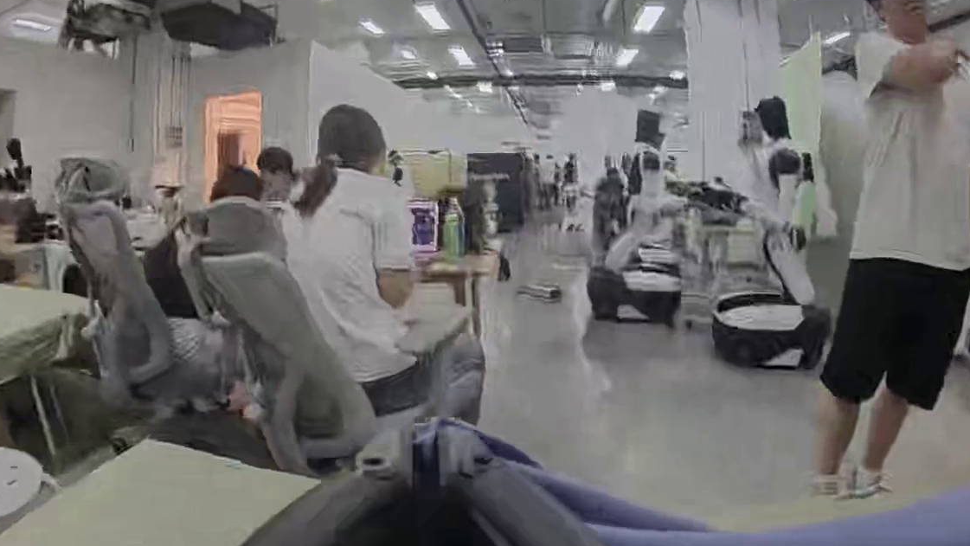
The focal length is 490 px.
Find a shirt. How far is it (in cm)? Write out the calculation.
Pixel: (357, 234)
Edges: (338, 170), (369, 381)
Size in pixels = sqrt((369 - 338)^2 + (381 - 170)^2) = 213 px
Real size ≈ 53.7 cm
Distance = focal length * real size / size in pixels = 490 * 53.7 / 213 = 123.5 cm
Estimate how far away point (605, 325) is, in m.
3.345
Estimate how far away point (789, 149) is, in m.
2.180
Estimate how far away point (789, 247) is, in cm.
231.1
